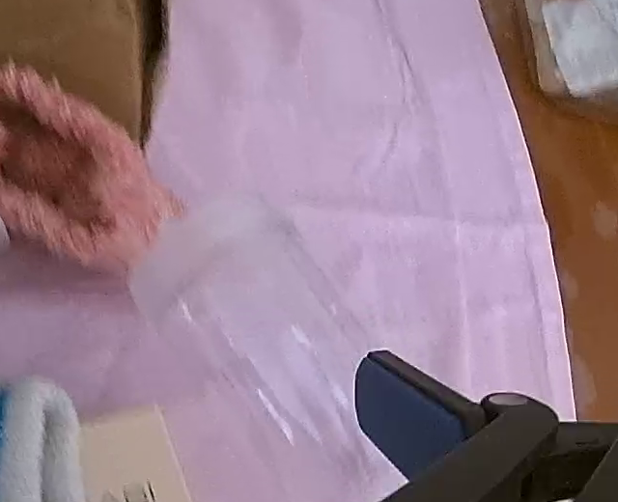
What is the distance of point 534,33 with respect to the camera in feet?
1.085

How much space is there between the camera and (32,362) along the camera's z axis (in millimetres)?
210

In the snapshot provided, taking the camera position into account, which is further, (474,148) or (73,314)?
(474,148)

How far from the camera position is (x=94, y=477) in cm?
17.5

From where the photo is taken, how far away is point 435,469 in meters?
0.079

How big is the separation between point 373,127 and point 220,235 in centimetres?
11.7

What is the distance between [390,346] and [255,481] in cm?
6.4

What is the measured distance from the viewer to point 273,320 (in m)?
0.190

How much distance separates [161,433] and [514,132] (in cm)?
20.1

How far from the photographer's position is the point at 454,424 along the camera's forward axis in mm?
102

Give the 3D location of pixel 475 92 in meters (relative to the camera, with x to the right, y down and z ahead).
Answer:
(0.077, -0.068, 0.311)

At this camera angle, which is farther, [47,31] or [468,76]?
[468,76]

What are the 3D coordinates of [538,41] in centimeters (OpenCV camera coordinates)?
(11.5, -9.6, 32.6)

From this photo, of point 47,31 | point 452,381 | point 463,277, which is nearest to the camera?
point 47,31

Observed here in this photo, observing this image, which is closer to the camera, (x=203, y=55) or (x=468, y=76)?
(x=203, y=55)

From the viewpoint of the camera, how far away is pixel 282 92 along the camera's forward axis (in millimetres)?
288

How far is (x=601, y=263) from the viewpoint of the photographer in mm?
279

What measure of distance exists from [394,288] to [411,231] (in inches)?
1.01

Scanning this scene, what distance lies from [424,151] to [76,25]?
0.498ft

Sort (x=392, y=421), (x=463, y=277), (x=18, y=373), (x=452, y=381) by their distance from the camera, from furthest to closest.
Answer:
(x=463, y=277) > (x=452, y=381) > (x=18, y=373) > (x=392, y=421)

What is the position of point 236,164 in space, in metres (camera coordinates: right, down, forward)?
(-0.027, -0.032, 0.265)

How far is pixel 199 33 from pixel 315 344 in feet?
0.514

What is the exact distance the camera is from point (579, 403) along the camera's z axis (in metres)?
0.244
